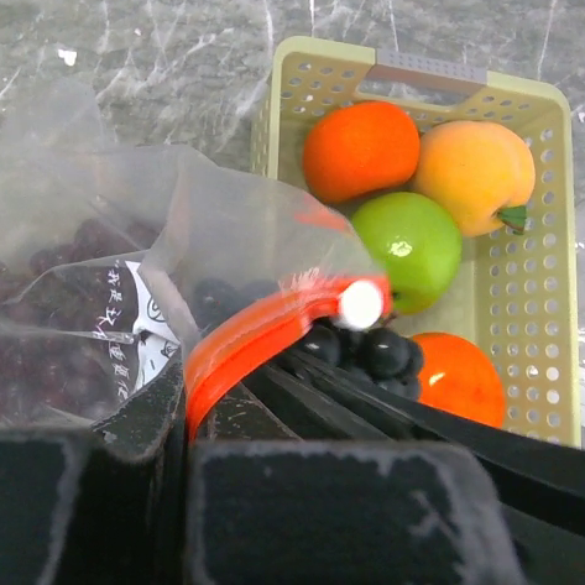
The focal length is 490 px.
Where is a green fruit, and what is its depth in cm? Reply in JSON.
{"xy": [407, 231], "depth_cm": 29.9}
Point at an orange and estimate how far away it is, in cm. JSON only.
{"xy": [364, 146], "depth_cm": 30.3}
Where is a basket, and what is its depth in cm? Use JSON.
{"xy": [510, 301], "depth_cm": 35.2}
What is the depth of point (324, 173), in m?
0.317
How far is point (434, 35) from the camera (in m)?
0.402
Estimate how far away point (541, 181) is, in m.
0.333
